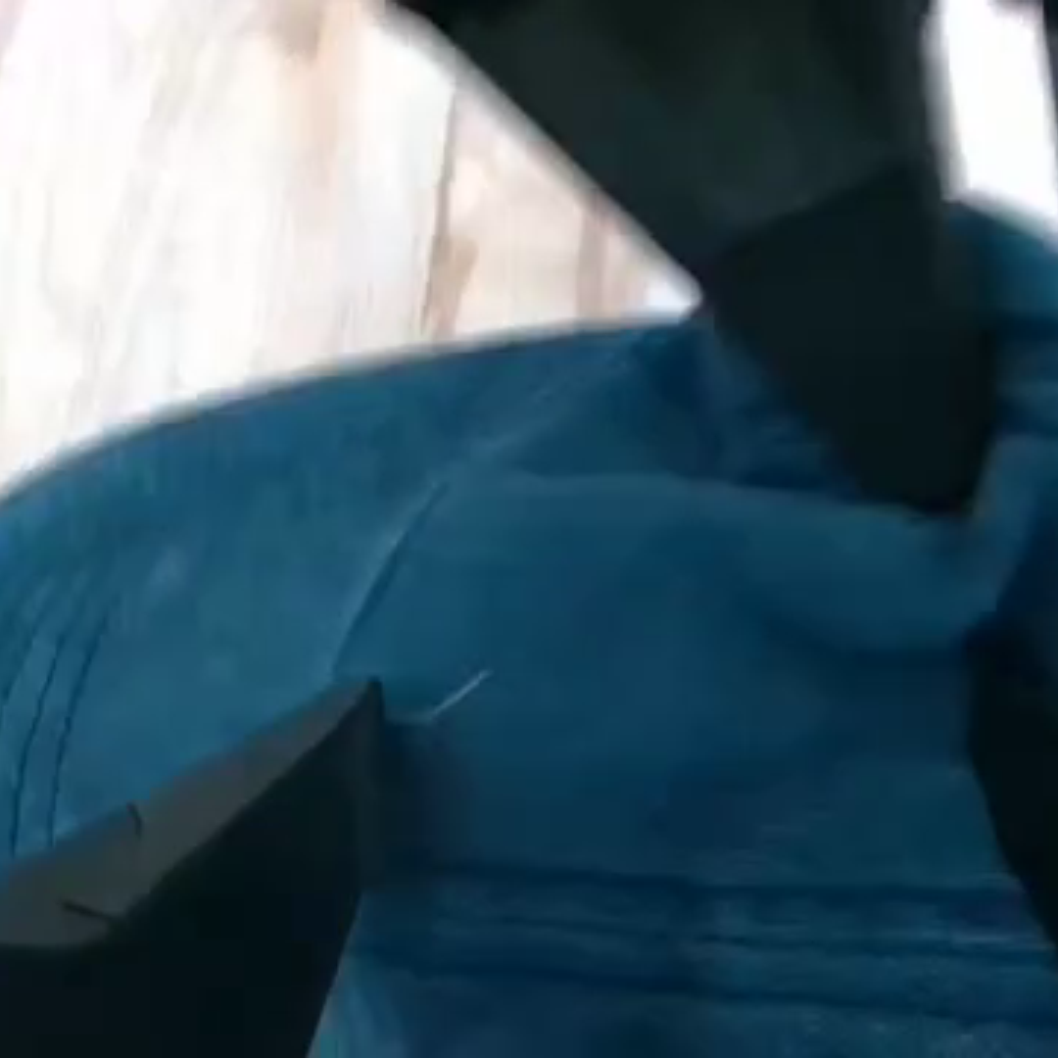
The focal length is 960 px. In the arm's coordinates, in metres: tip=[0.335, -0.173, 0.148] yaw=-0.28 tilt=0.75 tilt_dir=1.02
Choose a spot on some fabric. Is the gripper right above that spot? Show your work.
Fabric: at (739, 601)
Where the gripper would land: (662, 708)
Offset right in the picture ~ 0.008 m
Offset up in the picture ~ 0.012 m
Picture right, in the arm's axes = (cos(yaw), sin(yaw)) = (cos(-0.28), sin(-0.28)) = (0.961, -0.276)
Picture up, in the arm's axes = (-sin(yaw), cos(yaw)) = (0.276, 0.961)
Move = offset right * picture right + offset up * picture up = 0.008 * (0.961, -0.276) + 0.012 * (0.276, 0.961) = (0.011, 0.009) m
Goal = tip + move = (0.335, -0.173) + (0.011, 0.009) = (0.346, -0.164) m
Distance to move = sqrt(0.011**2 + 0.009**2) = 0.014 m
Lined up (within 0.02 m)? 0.014 < 0.02, so yes
